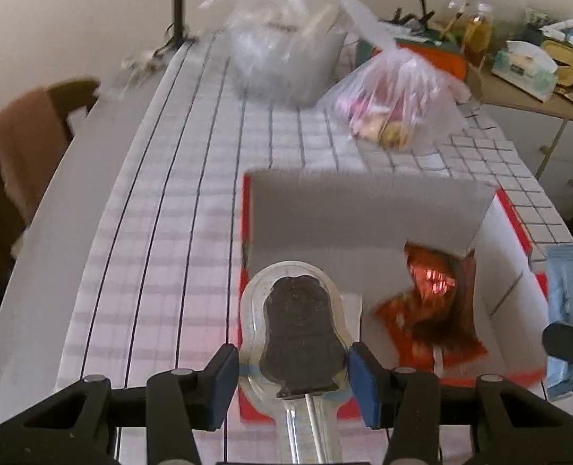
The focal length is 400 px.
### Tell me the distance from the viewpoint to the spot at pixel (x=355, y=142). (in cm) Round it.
about 60 centimeters

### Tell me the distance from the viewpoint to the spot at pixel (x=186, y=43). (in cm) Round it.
about 78 centimeters

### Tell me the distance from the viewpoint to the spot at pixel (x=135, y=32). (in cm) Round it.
about 87 centimeters

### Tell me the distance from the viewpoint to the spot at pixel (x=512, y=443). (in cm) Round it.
about 6 centimeters

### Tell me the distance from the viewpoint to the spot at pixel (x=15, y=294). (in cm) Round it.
about 37 centimeters

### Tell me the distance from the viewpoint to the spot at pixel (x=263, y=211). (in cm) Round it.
about 40 centimeters

